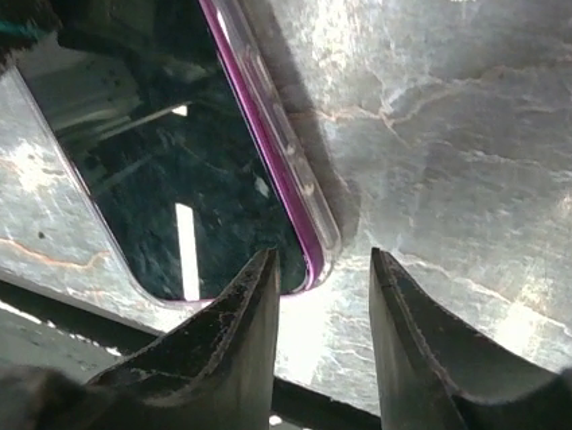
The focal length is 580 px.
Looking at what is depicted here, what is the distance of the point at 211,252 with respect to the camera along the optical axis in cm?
17.6

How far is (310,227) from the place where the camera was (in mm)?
159

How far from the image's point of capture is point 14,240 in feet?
0.802

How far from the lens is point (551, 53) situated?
0.120m

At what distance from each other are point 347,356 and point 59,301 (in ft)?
0.432

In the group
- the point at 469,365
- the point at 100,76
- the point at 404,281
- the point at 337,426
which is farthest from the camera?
the point at 337,426

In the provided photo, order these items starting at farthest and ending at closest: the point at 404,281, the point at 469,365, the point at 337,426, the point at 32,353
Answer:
the point at 32,353 → the point at 337,426 → the point at 404,281 → the point at 469,365

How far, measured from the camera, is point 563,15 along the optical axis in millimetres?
115

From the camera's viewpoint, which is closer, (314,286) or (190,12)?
(190,12)

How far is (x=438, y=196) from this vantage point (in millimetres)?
151

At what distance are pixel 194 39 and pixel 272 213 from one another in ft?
0.160

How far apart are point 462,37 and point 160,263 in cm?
11.5

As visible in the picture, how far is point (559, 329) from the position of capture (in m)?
0.157

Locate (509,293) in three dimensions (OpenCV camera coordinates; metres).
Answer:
(0.062, 0.022, 0.158)

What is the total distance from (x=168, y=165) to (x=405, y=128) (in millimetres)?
67

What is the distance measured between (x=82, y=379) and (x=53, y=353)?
18 mm

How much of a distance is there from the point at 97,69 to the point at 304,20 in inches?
2.35

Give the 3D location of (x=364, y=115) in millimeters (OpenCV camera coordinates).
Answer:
(20, -26, 147)

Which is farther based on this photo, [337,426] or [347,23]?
[337,426]

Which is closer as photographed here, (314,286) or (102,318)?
(314,286)

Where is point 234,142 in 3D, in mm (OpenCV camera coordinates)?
(-13, -19, 151)

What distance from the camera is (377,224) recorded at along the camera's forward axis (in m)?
0.164

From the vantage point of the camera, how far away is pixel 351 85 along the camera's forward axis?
144 mm
